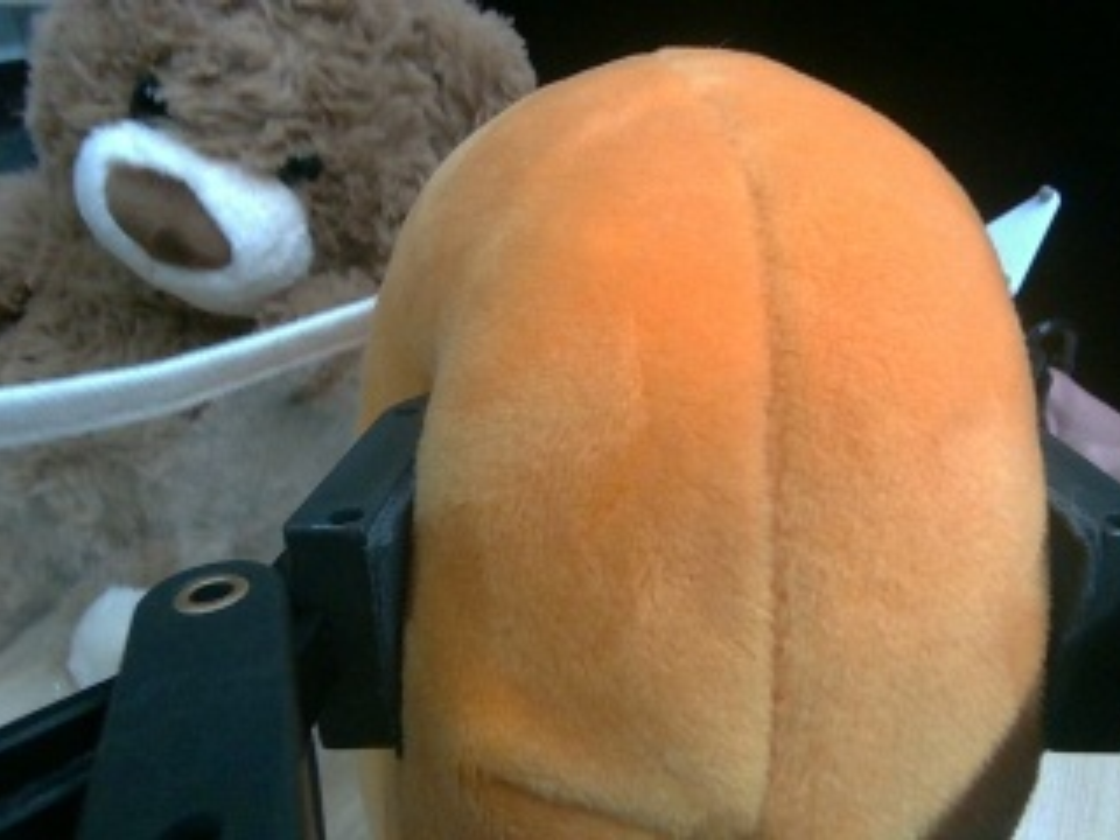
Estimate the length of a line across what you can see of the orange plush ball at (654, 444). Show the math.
Real span ~ 5.8 cm
Edge pixels: (421, 444), (1037, 444)
Apparent span = 1037 - 421 = 616 px
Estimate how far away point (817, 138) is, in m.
0.074
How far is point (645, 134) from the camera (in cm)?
7.5
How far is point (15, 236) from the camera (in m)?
0.243
